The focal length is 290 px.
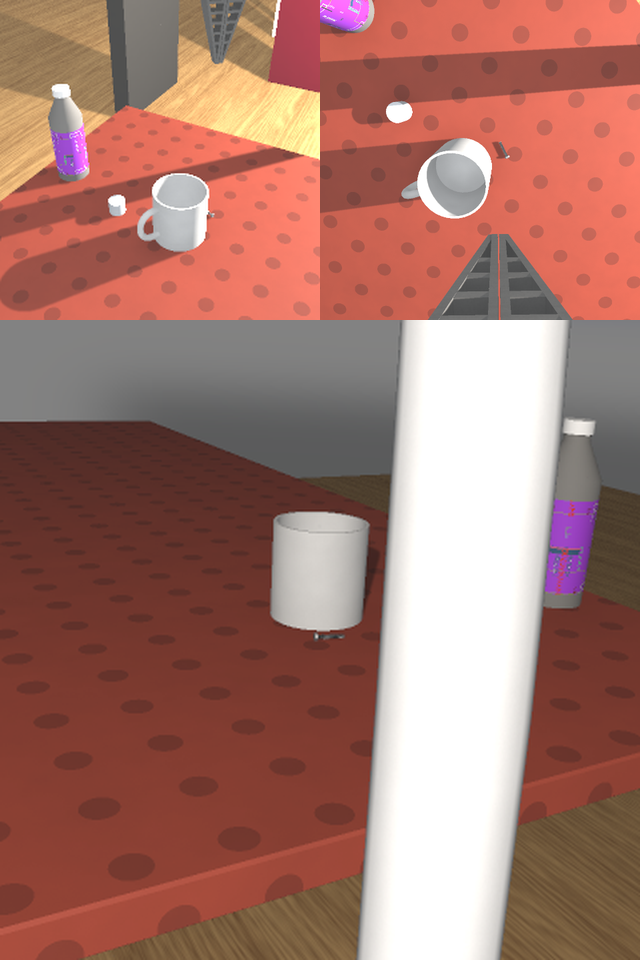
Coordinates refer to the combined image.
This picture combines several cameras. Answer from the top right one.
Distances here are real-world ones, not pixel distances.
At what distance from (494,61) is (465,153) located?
0.472 ft

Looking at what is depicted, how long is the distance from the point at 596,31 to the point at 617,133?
144mm

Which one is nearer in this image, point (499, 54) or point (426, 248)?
point (499, 54)

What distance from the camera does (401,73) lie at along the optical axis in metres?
0.419

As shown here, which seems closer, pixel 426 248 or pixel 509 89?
pixel 509 89

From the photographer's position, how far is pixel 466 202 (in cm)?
40.5

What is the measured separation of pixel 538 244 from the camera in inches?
18.29

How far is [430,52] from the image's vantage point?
1.339 ft

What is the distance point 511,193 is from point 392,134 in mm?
199

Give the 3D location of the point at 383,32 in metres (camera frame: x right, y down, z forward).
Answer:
(-0.131, -0.174, 0.407)

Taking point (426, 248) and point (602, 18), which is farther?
point (426, 248)

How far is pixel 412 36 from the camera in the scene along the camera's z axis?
0.405 m

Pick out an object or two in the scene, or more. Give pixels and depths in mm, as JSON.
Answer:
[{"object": "mug", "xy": [453, 179], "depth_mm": 446}, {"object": "cylinder", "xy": [398, 111], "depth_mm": 408}, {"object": "bolt", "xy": [503, 150], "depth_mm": 428}]

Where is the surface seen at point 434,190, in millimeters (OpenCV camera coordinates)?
(-62, 42, 409)

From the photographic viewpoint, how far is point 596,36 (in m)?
0.384

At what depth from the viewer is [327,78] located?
1.410 ft

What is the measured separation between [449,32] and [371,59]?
0.377 ft

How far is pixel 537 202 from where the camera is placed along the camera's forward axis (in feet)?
1.469
